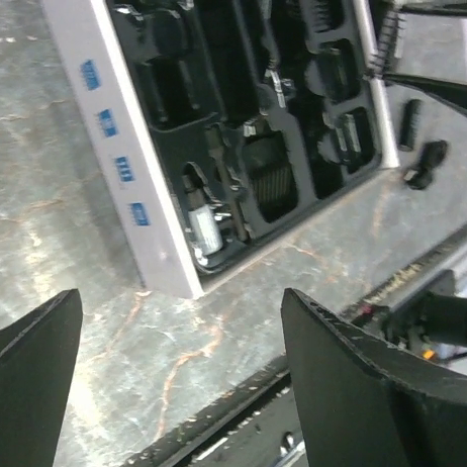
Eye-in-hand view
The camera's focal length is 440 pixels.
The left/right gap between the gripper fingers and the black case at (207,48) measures 2 cm to the right.
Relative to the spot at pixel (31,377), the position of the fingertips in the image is higher.
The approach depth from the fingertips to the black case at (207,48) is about 23 cm.
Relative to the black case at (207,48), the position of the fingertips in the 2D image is lower.
